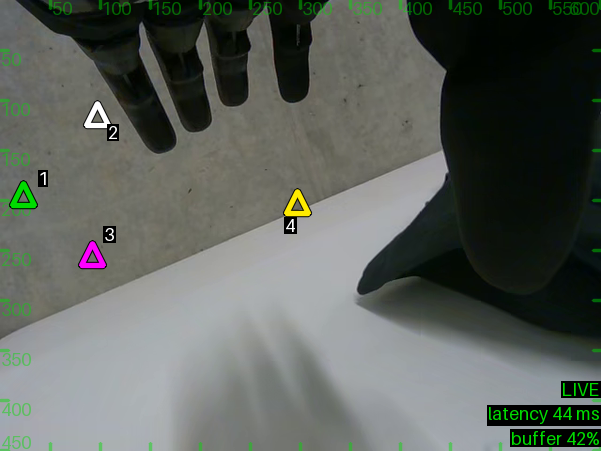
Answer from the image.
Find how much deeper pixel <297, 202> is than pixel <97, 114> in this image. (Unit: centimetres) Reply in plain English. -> Measured from the camera, pixel <297, 202> sits behind pixel <97, 114> by 12.9 cm.
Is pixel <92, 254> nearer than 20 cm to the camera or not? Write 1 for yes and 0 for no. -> 0
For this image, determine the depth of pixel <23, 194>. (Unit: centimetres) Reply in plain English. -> In camera coordinates, pixel <23, 194> has a depth of 51.9 cm.
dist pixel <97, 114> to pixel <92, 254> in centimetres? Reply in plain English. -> A string stretched from pixel <97, 114> to pixel <92, 254> would measure 21.0 cm.
